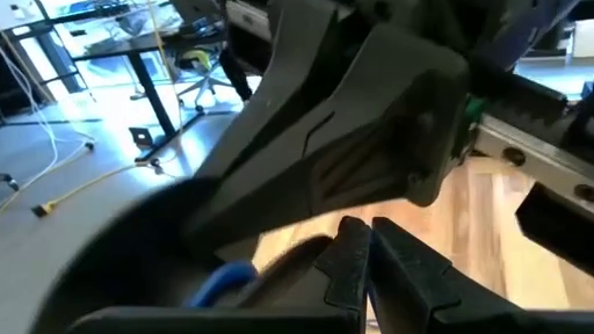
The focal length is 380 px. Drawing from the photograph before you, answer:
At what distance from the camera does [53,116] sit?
165.25 inches

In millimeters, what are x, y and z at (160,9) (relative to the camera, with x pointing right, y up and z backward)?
(-895, 1039, -2577)

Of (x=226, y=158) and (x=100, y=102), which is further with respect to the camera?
(x=100, y=102)

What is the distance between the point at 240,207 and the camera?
9.8 cm

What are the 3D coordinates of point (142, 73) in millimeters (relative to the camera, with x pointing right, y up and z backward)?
(-1135, 688, -2879)

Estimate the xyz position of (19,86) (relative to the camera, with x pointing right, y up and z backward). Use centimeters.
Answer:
(-290.4, 84.3, -417.7)

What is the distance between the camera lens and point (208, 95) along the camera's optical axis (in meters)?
3.687

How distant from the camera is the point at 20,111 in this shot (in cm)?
422.4

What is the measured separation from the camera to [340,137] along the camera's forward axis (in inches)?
3.88

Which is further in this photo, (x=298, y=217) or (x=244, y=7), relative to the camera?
(x=244, y=7)

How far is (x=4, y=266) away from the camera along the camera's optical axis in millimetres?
2128

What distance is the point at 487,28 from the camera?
0.111 metres

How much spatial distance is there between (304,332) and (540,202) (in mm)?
113

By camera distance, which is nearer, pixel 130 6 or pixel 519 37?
pixel 519 37

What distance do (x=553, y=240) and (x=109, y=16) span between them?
9.929ft

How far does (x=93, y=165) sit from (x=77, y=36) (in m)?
0.998

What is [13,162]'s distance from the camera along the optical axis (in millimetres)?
3432

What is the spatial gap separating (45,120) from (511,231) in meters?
4.818

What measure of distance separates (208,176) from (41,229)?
275.3 cm

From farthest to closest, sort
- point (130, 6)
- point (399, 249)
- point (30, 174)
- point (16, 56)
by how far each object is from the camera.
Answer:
point (16, 56) > point (30, 174) > point (130, 6) > point (399, 249)

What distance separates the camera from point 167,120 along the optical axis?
3.139 metres

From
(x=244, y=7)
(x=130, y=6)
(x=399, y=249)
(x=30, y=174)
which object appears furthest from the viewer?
(x=30, y=174)

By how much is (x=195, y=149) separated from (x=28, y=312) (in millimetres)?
1446
